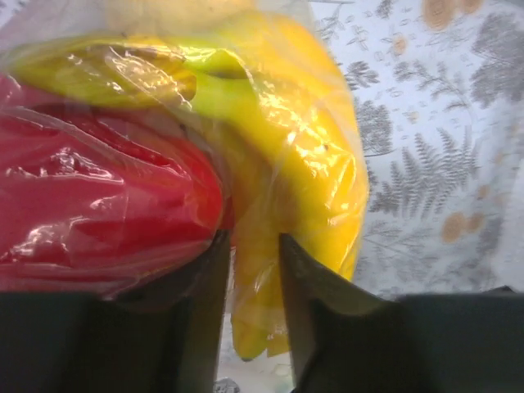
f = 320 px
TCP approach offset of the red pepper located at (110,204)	4.2cm.
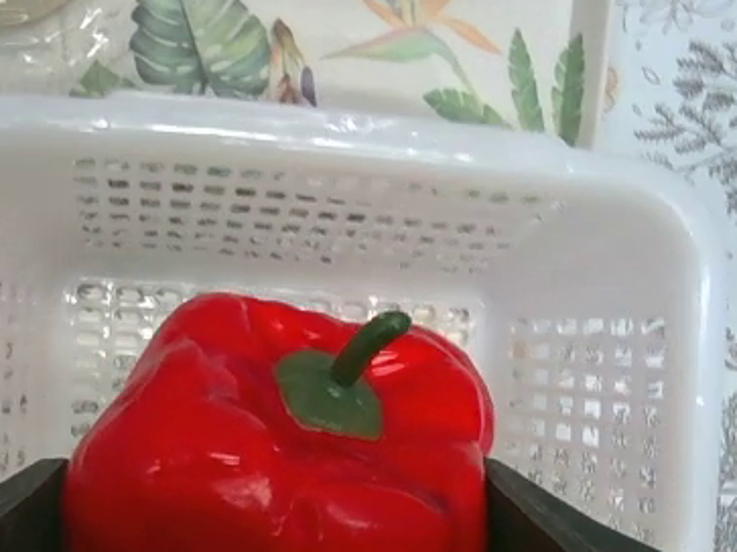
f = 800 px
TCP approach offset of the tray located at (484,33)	25.6cm.
